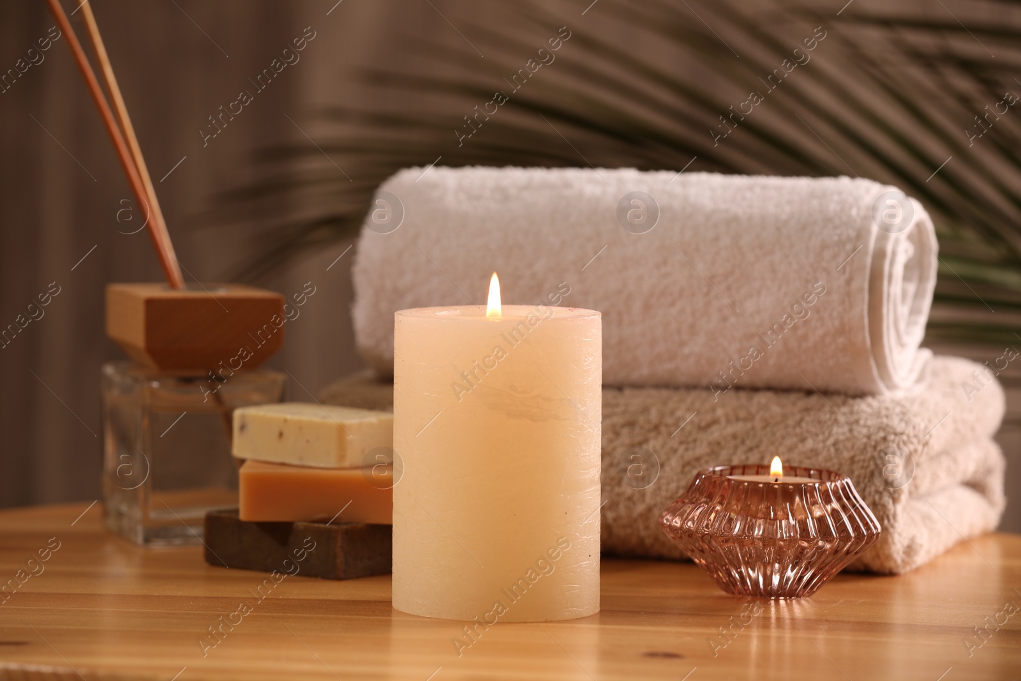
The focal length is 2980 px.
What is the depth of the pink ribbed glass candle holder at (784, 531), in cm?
103.8
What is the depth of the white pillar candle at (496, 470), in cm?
100.7
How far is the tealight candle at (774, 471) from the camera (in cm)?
105.6
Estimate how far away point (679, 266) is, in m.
1.121
